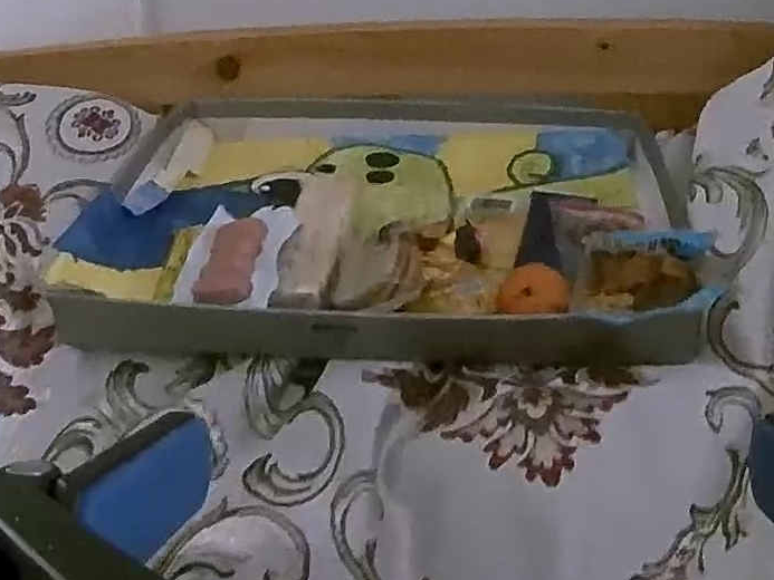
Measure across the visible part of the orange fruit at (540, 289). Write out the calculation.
True span ≈ 3.6 cm
Endpoints: (497, 289), (570, 289)
Span in the image = 570 - 497 = 73 px
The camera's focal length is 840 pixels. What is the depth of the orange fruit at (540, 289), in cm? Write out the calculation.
Distance from the camera = focal length * true span / span in the image = 840 * 3.6 / 73 = 41.4 cm
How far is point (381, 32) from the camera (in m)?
0.610
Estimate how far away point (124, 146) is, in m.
0.551
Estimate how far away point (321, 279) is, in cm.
43.4
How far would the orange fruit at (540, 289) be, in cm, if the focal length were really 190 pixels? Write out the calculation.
Distance from the camera = focal length * true span / span in the image = 190 * 3.6 / 73 = 9.4 cm
